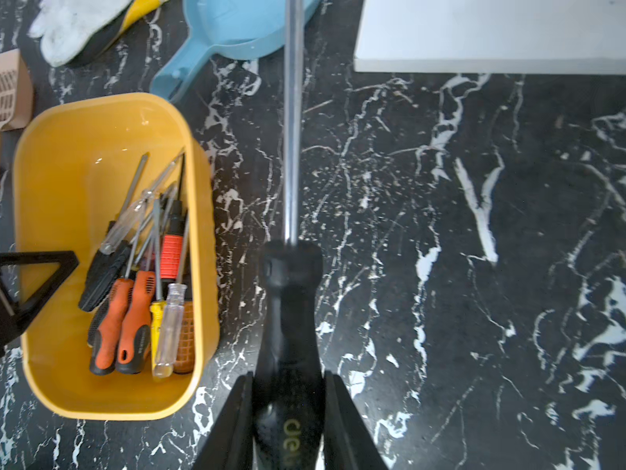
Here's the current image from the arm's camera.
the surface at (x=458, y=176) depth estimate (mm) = 224
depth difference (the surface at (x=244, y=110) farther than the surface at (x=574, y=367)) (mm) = 73
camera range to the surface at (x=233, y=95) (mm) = 276
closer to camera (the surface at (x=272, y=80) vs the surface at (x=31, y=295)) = surface at (x=31, y=295)
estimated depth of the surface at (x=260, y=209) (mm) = 260
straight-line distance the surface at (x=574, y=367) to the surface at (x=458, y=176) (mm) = 148
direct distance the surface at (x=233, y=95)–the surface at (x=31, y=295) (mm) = 247
